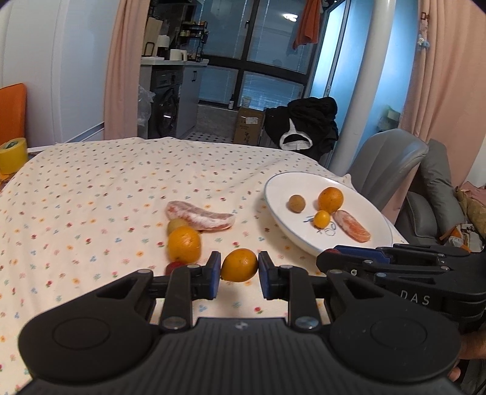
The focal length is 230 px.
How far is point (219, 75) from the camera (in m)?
2.466
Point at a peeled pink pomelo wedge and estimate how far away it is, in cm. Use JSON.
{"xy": [200, 216], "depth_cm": 26.2}
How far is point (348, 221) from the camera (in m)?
0.313
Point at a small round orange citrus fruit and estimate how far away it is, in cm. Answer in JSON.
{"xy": [239, 265], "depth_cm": 13.9}
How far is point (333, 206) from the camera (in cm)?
33.4
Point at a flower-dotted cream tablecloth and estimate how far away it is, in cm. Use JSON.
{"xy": [91, 182], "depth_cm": 30.1}
